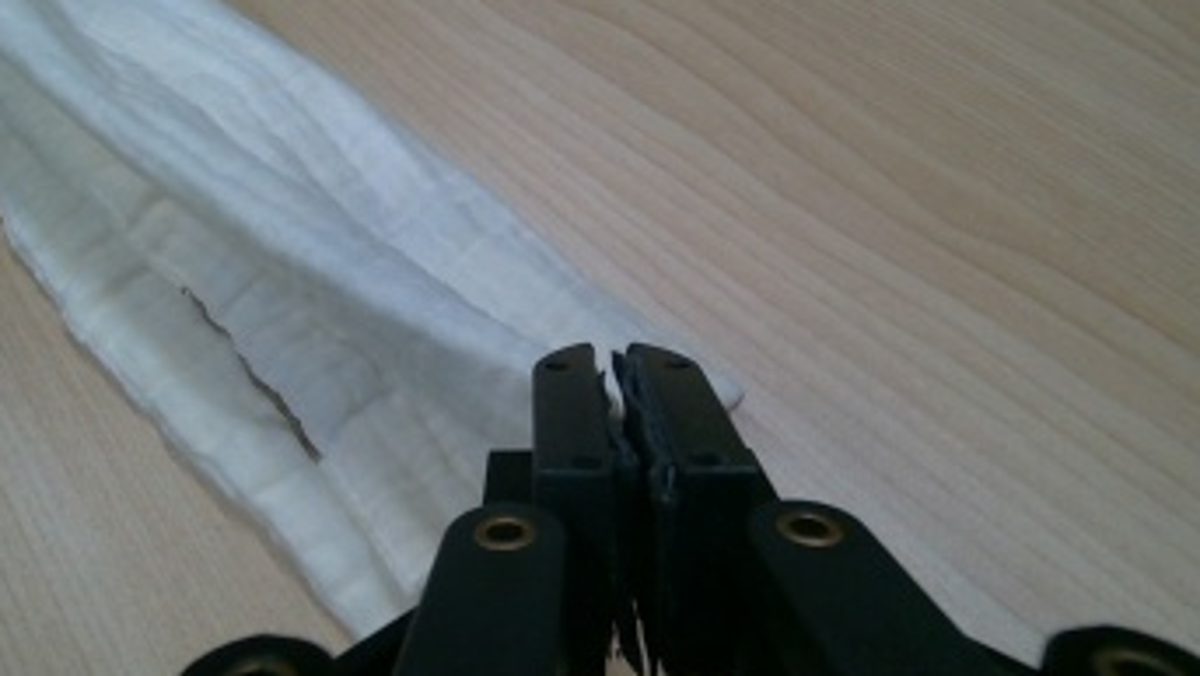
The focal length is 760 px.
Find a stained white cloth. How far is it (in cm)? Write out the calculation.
Location: (292, 274)
Edge pixels: (72, 330), (333, 82)
Size in pixels = √((333 − 72)² + (330 − 82)²) = 360 px
Actual size ≈ 8.8 cm
Depth = focal length × actual size ÷ size in pixels = 760 × 8.8 ÷ 360 = 18.6 cm
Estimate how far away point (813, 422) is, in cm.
15.6
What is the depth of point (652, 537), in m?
0.077
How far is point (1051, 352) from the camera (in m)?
0.163
